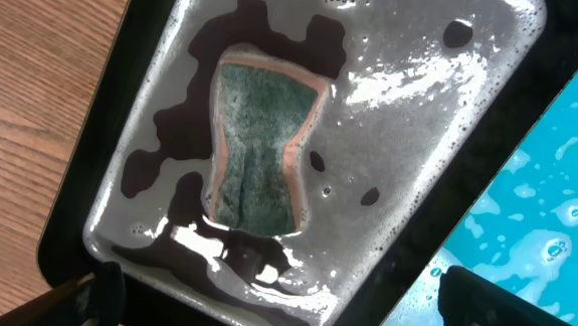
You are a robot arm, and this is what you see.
the surface at column 250, row 71 or the surface at column 494, row 207 farther away: The surface at column 494, row 207
real distance the surface at column 136, row 0 to the black tray @ column 292, row 320: 0.21 m
the black tray @ column 292, row 320 camera range: 0.22 m
the surface at column 136, row 0 depth value: 0.15 m
the surface at column 49, row 224 observed depth: 0.17 m
